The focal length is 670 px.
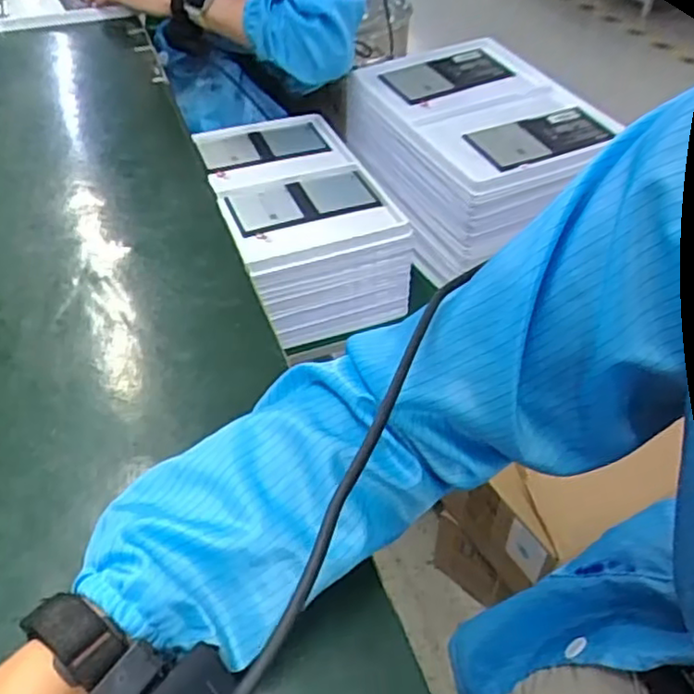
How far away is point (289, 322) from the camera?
78.9 cm

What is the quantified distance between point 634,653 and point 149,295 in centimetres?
44.6

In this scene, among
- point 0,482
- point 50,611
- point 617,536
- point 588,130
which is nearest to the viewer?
point 50,611

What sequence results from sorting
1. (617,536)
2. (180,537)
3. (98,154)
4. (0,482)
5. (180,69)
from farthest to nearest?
(180,69), (98,154), (617,536), (0,482), (180,537)

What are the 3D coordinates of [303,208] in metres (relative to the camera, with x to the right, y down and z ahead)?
(-0.054, -0.175, 0.846)

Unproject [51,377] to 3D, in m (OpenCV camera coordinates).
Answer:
(-0.211, 0.021, 0.478)

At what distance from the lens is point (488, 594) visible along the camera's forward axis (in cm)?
104.8

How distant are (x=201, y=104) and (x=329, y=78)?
0.25 m

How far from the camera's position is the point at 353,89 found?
3.112ft

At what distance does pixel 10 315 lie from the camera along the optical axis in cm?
52.9

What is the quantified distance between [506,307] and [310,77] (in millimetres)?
727

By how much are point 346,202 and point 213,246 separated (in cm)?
27.8

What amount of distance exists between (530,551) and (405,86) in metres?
0.64

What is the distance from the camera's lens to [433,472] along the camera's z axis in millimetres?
365

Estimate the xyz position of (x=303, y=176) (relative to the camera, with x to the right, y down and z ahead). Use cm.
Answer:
(-5.7, -22.0, 86.4)

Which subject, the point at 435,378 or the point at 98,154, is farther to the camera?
the point at 98,154

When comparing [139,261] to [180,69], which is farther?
[180,69]

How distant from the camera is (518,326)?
12.13 inches

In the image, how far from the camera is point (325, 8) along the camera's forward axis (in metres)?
0.84

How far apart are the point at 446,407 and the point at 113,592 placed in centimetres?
17.5

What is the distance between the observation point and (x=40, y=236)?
1.969 ft

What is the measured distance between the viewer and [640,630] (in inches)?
19.08

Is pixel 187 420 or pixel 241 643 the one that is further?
pixel 187 420
